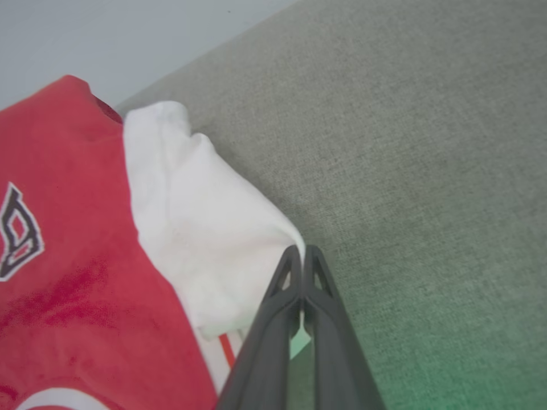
(1) The point at (205, 99) vs the point at (408, 335): how much deeper into the scene is the first (centimetres)? Answer in JSON.
Solution: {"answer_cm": 10.9}
(2) What's the z-distance of the point at (447, 24) from the camera (centimetres)? Answer in JSON.
Solution: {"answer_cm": 14.9}
(3) How far back from the lens is the point at (3, 39) (centimetres)? Answer in JSON.
Solution: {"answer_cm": 35.6}
(4) Checking: how far is the point at (276, 122) from my camera right now (centimetres)? Answer in JSON.
Solution: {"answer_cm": 16.5}
